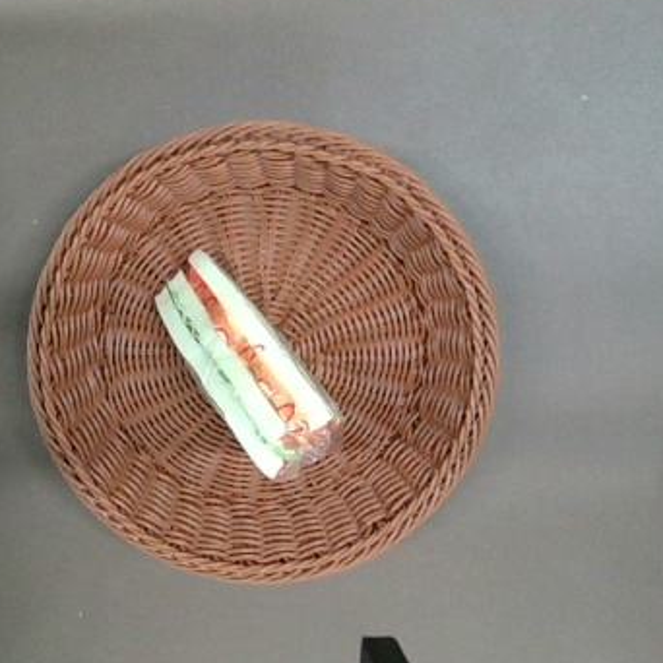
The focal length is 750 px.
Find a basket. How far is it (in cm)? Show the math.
Position in the image: (346, 247)
Endpoints: (28, 352), (497, 352)
Size in pixels = 497 − 28 = 469 px
Physical size ≈ 29.1 cm
Depth = focal length × physical size / size in pixels = 750 × 29.1 / 469 = 46.5 cm
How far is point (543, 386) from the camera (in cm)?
53.0
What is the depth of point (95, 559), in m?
0.55
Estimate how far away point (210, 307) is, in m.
0.45
